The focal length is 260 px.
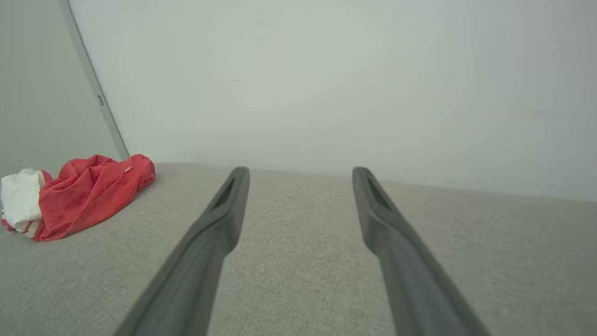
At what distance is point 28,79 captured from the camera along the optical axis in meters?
0.73

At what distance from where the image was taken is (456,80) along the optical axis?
486 mm

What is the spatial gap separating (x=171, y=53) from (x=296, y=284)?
2.443 ft

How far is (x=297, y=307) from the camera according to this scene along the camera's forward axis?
9.33 inches

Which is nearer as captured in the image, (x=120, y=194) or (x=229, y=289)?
(x=229, y=289)

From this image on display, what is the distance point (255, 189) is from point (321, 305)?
0.25m

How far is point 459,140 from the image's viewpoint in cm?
52.9

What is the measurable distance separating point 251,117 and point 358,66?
1.037 feet

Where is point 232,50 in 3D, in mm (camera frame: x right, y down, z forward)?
(-167, -300, 651)

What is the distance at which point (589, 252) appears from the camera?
248mm

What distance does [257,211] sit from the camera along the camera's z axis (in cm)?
38.1

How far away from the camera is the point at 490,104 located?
0.48 metres

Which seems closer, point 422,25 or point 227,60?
point 422,25

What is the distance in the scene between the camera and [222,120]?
2.506 feet

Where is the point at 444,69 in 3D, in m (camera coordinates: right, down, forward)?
(0.279, -0.189, 0.485)
